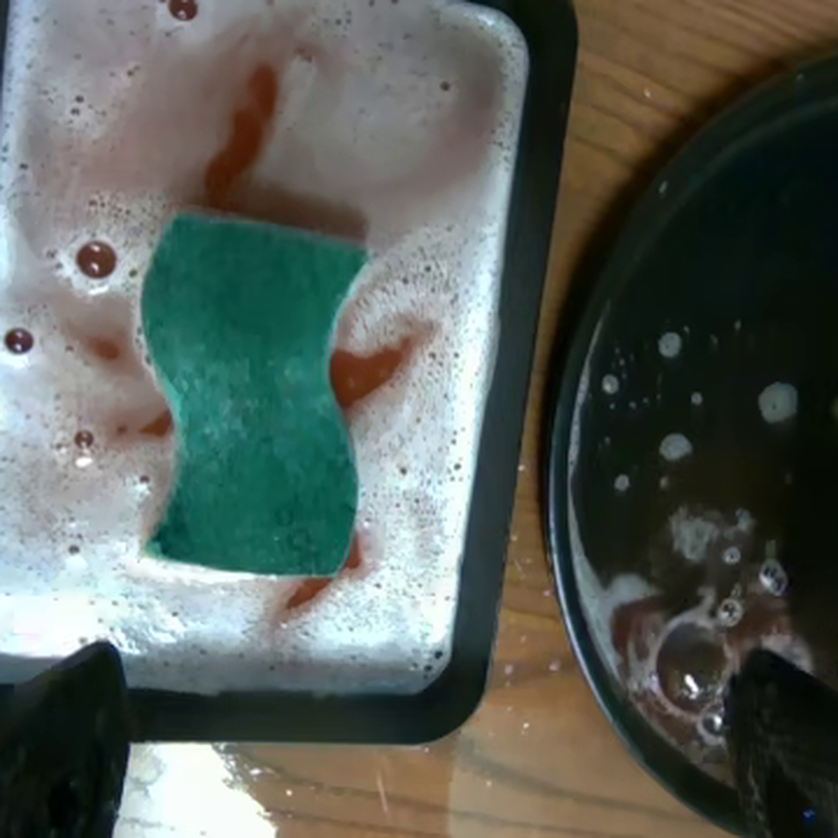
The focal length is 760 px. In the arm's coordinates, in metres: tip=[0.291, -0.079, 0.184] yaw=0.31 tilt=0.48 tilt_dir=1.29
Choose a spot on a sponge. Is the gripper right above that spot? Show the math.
Sponge: pixel (257, 396)
Going straight down, the gripper lands at: (288, 487)
Offset right in the picture ≈ -0.010 m
Offset up in the picture ≈ 0.031 m
Picture right, in the arm's axes = (cos(yaw), sin(yaw)) = (cos(0.31), sin(0.31)) = (0.952, 0.305)
Picture up, in the arm's axes = (-sin(yaw), cos(yaw)) = (-0.305, 0.952)
Move = offset right × picture right + offset up × picture up = -0.010 × (0.952, 0.305) + 0.031 × (-0.305, 0.952) = (-0.019, 0.026) m
Goal = tip + move = (0.291, -0.079) + (-0.019, 0.026) = (0.272, -0.053) m
Distance to move = √((-0.019)² + 0.026²) = 0.032 m
Lined up (within 0.02 m)? 0.032 ≥ 0.02, so no
